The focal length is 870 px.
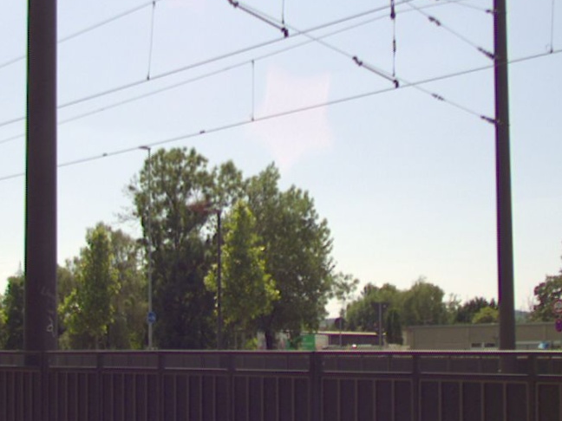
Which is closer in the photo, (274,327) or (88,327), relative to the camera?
(88,327)

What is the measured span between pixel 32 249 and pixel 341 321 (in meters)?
34.8

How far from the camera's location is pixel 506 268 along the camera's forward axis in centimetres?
1769

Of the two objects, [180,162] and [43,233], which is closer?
[43,233]

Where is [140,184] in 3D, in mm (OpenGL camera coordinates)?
(-10736, 1950, -65552)

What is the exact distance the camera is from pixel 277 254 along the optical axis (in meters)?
67.4

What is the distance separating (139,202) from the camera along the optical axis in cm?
6287

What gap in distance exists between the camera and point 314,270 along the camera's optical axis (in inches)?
2724

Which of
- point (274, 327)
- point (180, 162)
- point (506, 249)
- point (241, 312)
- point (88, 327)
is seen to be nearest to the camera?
point (506, 249)

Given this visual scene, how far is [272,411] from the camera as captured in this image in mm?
5758

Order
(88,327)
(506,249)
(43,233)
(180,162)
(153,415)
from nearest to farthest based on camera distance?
(153,415) < (43,233) < (506,249) < (88,327) < (180,162)

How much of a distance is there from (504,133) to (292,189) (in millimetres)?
48086

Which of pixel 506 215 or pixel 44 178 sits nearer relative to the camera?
pixel 44 178

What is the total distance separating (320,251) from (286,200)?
5741mm

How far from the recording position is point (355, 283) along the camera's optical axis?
248 feet

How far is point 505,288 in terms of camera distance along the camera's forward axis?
693 inches

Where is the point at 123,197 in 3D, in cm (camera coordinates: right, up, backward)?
(-1227, 102, -6691)

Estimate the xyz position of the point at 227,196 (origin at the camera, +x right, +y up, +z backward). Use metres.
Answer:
(-4.03, 0.98, -64.64)

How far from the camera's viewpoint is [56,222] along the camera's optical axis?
835 cm

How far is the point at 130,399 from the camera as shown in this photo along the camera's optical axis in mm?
6602

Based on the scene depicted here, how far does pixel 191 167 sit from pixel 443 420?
6042 cm

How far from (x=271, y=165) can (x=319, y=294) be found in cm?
1022

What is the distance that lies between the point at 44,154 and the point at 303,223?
58.3 m
